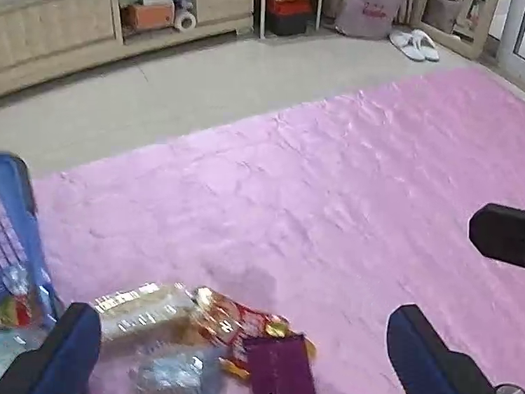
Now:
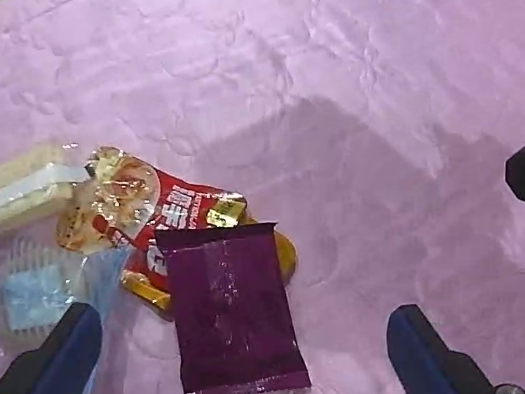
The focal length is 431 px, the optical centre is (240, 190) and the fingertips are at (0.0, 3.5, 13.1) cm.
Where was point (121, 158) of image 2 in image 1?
[212, 295]
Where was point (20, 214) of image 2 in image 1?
[155, 326]
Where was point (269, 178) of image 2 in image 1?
[301, 308]
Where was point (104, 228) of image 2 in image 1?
[206, 335]
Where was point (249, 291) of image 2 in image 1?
[291, 370]
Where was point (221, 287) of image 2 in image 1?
[276, 367]
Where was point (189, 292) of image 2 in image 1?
[259, 370]
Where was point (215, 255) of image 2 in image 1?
[272, 351]
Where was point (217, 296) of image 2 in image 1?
[274, 372]
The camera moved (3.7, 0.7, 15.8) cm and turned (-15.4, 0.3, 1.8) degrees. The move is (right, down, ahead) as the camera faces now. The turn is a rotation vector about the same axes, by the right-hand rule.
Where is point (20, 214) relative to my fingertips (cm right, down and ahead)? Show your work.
Match in image 1: (155, 326)
Lens distortion: too large to triangulate
Depth by eye ~ 18.7 cm
Right of the camera ~ -10.6 cm
Down from the camera ~ 1.2 cm
Offset = (right, down, depth) - fingertips = (-10.6, 1.2, 18.7) - (0.0, 3.5, 13.1) = (-10.6, -2.3, 5.6) cm
Is that point where the fingertips would close? no
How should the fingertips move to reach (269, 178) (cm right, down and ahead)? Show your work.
Match in image 1: (301, 308)
Lens distortion: too large to triangulate
Depth by eye ~ 21.6 cm
Right of the camera = (x - centre x) * depth / focal length = (269 - 240) * 21.6 / 431 = 1.5 cm
Down from the camera = (y - centre y) * depth / focal length = (178 - 190) * 21.6 / 431 = -0.6 cm
Offset = (right, down, depth) - fingertips = (1.5, -0.6, 21.6) - (0.0, 3.5, 13.1) = (1.5, -4.1, 8.5) cm
Is that point where the fingertips would close? no
